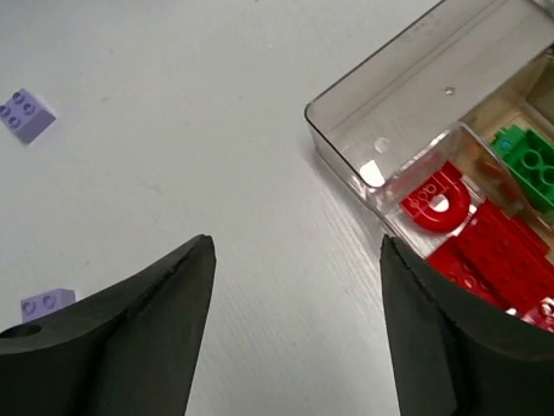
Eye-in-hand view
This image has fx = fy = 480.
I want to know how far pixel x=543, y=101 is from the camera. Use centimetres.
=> 32.9 centimetres, roughly.
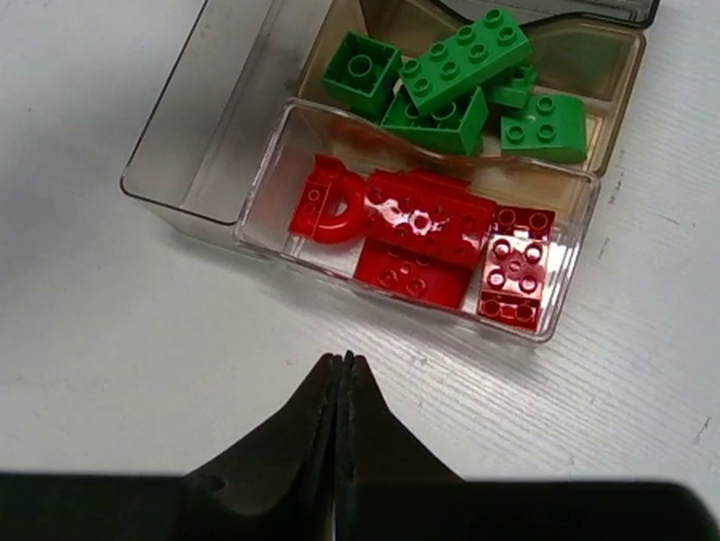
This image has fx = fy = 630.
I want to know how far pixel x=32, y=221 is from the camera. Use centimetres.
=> 41.8 centimetres, roughly.
